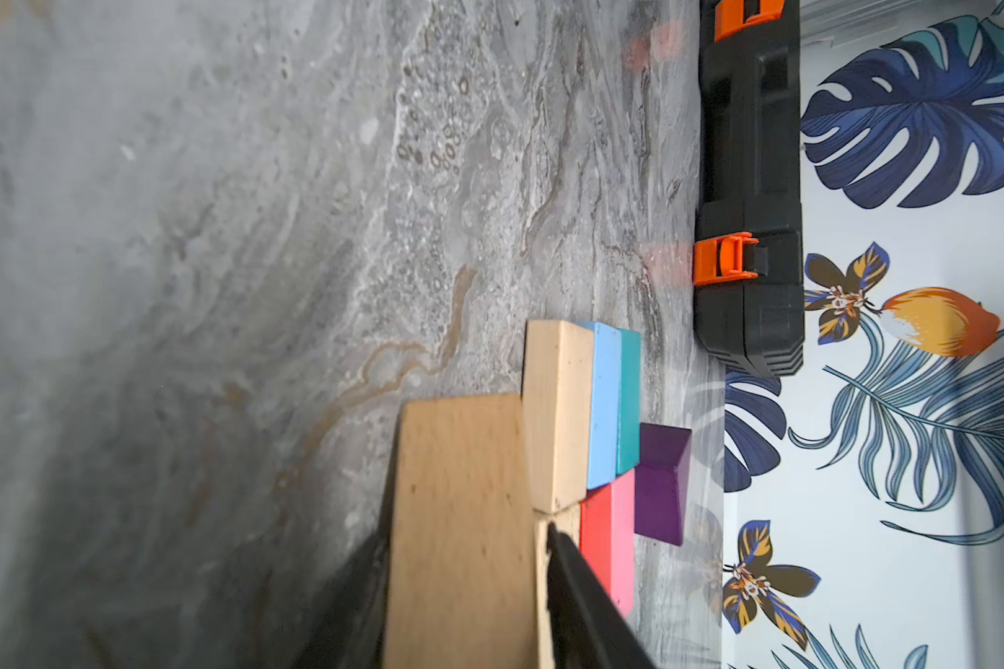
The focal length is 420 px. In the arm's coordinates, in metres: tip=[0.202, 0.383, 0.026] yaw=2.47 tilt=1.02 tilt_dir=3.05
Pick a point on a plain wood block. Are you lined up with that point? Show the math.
Plain wood block: at (461, 620)
Going straight down, the gripper lands at: (476, 559)
Error right in the image ≈ -0.013 m
Error up in the image ≈ -0.004 m
Image right, in the arm's axes = (cos(yaw), sin(yaw)) = (cos(2.47), sin(2.47)) = (-0.783, 0.622)
Image up, in the arm's axes = (-sin(yaw), cos(yaw)) = (-0.622, -0.783)
Move = error right * image right + error up * image up = -0.013 * (-0.783, 0.622) + (-0.004) * (-0.622, -0.783) = (0.013, -0.005) m
Goal = tip + move = (0.202, 0.383) + (0.013, -0.005) = (0.215, 0.378) m
Distance to move = sqrt(0.013^2 + (-0.005)^2) = 0.014 m
Lined up (within 0.02 m)? 0.014 < 0.02, so yes
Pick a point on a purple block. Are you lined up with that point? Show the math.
Purple block: at (659, 509)
Going straight down, the gripper lands at: (476, 559)
Error right in the image ≈ 0.151 m
Error up in the image ≈ -0.034 m (measured in the arm's xy plane; from this camera angle, the point appears above the landing spot)
Image right, in the arm's axes = (cos(yaw), sin(yaw)) = (cos(2.47), sin(2.47)) = (-0.783, 0.622)
Image up, in the arm's axes = (-sin(yaw), cos(yaw)) = (-0.622, -0.783)
Move = error right * image right + error up * image up = 0.151 * (-0.783, 0.622) + (-0.034) * (-0.622, -0.783) = (-0.097, 0.121) m
Goal = tip + move = (0.202, 0.383) + (-0.097, 0.121) = (0.105, 0.504) m
Distance to move = sqrt((-0.097)^2 + 0.121^2) = 0.155 m
Lined up (within 0.02 m)? 0.155 >= 0.02, so no
